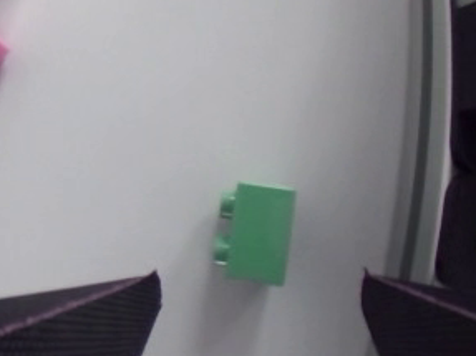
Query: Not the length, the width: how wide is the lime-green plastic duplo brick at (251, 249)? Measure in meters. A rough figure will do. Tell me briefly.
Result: Probably around 0.02 m.
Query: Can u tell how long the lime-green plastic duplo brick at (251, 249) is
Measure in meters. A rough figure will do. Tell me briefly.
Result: close to 0.03 m
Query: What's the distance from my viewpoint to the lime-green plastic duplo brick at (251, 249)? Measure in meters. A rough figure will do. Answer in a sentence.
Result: It's about 0.12 m away.
